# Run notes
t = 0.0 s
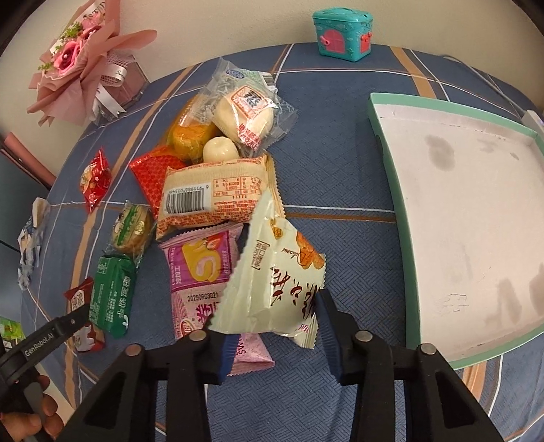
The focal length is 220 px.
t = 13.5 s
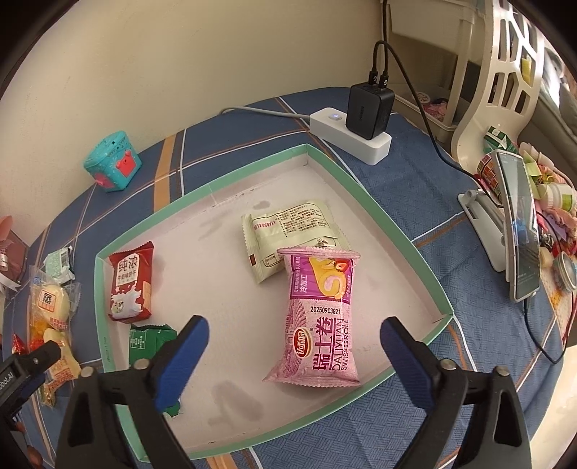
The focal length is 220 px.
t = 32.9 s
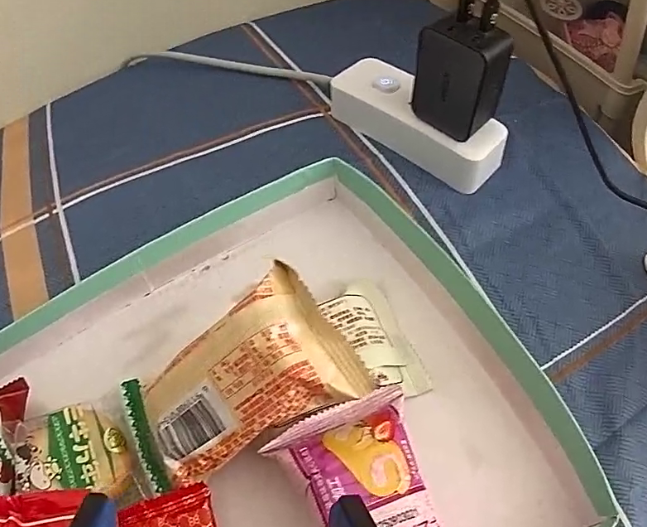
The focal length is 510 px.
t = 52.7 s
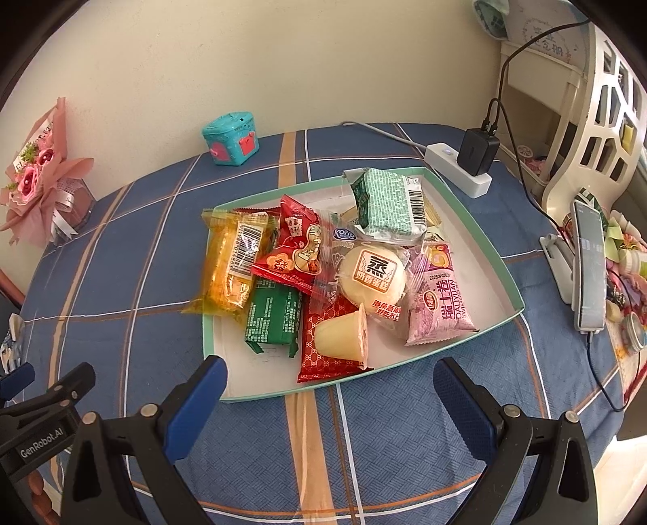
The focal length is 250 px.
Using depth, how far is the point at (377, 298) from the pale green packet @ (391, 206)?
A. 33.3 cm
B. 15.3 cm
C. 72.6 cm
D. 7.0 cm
D
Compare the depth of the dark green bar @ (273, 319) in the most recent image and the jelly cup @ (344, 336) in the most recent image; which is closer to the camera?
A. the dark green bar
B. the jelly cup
B
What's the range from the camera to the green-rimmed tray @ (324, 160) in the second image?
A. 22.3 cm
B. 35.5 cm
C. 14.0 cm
A
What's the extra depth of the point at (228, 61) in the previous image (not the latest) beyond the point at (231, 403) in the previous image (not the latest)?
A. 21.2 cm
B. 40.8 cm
A
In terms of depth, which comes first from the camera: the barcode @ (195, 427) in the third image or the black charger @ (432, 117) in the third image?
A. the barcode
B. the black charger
A
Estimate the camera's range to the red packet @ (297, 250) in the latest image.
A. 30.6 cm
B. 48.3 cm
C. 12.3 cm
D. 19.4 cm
D
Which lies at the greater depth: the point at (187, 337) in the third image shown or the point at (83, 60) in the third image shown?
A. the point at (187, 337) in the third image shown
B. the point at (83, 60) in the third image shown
B
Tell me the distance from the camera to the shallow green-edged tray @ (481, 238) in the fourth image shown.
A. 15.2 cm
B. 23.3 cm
B
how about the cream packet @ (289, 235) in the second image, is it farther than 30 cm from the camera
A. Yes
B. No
B
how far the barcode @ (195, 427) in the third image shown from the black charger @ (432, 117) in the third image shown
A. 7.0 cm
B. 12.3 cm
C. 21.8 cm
C
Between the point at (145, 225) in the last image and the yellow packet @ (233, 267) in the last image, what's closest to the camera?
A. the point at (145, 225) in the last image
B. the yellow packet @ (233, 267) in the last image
B
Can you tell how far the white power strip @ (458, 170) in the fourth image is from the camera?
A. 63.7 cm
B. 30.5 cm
B
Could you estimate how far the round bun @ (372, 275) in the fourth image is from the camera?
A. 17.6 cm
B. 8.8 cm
A
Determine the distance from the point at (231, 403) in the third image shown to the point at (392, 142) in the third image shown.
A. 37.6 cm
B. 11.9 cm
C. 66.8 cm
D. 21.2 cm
D
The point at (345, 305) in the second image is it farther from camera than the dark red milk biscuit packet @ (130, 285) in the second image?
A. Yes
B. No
B
